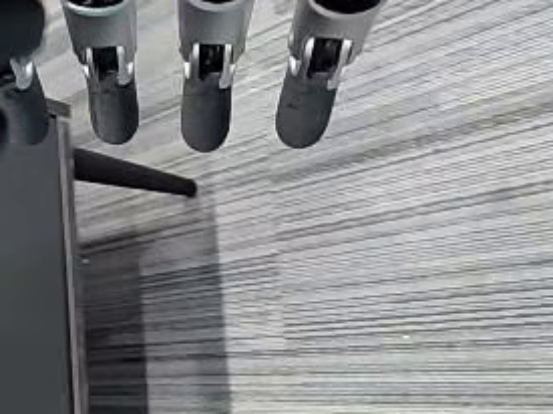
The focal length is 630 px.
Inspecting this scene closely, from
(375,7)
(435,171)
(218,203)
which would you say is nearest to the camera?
(375,7)

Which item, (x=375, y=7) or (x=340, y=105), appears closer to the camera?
(x=375, y=7)

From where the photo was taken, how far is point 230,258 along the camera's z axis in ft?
2.603

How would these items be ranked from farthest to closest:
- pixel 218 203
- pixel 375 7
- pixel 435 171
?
pixel 218 203, pixel 435 171, pixel 375 7

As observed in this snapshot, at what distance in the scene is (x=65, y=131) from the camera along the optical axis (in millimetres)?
627

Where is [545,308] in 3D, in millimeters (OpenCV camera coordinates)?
(232, 92, 604)

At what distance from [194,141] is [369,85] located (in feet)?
1.846

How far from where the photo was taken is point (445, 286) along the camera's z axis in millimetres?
651

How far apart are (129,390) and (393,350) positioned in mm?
381

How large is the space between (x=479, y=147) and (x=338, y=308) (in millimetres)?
208

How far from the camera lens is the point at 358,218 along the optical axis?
711mm

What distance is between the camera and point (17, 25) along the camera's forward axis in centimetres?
6.9

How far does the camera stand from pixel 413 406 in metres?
0.644

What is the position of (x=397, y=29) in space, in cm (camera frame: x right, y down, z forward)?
(11.9, -18.0, 72.0)

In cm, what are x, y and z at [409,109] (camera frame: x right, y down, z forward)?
(13.0, -9.6, 70.0)

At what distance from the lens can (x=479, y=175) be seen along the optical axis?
0.653 meters

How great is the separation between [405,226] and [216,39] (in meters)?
0.553

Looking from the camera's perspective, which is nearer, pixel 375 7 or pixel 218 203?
pixel 375 7

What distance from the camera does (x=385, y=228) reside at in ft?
2.273

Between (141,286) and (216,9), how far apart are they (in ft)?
2.479

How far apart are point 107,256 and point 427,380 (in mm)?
480

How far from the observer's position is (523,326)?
610 millimetres
